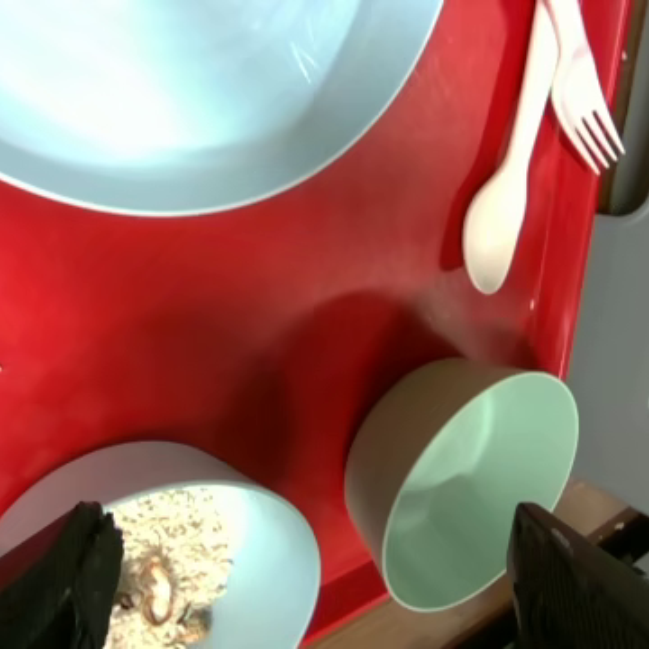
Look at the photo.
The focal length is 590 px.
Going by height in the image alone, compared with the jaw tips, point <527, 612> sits lower.
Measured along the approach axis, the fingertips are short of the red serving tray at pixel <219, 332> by 11.4 cm.
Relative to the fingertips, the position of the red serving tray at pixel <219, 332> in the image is higher.
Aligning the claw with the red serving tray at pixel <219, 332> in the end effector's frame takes 3.3 cm left and 2.1 cm down.
